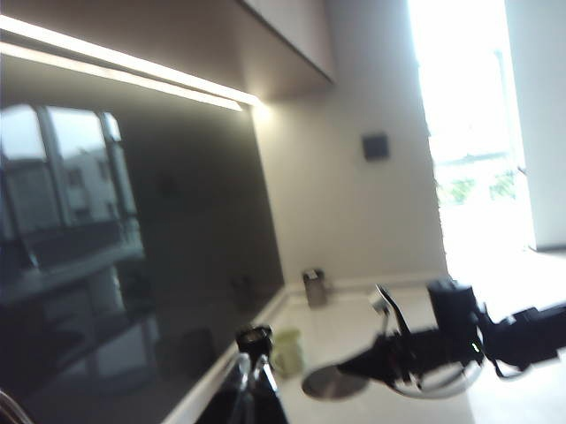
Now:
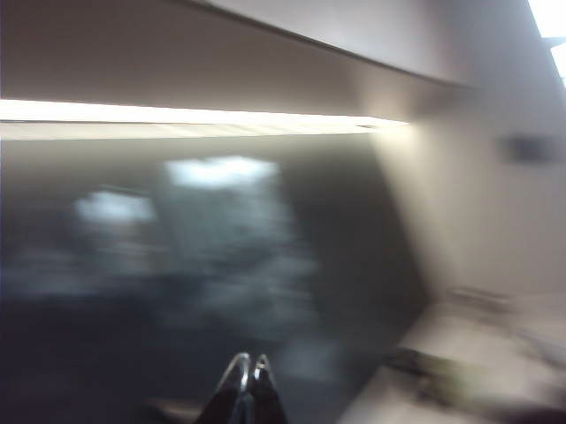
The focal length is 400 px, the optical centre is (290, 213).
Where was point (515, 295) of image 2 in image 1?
[354, 277]
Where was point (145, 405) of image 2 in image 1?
out of view
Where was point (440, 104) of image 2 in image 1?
[307, 95]
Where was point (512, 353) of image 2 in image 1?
[350, 327]
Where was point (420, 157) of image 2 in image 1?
[285, 143]
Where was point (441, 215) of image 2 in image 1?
[299, 201]
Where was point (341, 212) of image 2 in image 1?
[206, 186]
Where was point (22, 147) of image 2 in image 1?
out of view
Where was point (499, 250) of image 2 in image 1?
[345, 236]
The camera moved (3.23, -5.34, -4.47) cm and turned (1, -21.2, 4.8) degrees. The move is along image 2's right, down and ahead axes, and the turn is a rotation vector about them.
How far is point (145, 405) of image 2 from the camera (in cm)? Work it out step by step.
In image 1: out of view, so can't triangulate
Estimated depth ~ 62.2 cm
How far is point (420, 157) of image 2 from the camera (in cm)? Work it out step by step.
In image 1: (285, 143)
Lens distortion: small
Without the rotation = (285, 143) rotated by (-1, 21.2, -4.8) degrees = (433, 140)
Disparity in y = 140 - 157 = -17 px
Pixels from centre = 140 - 213 = -73 px
Depth = (focal length * move down - pixels from centre * move ahead) / disparity = (400 * (-5.34) - (-73) * (-4.47)) / (-17) = (-2136 - 326.31) / (-17) = -2462.31 / (-17) = 144.8 cm
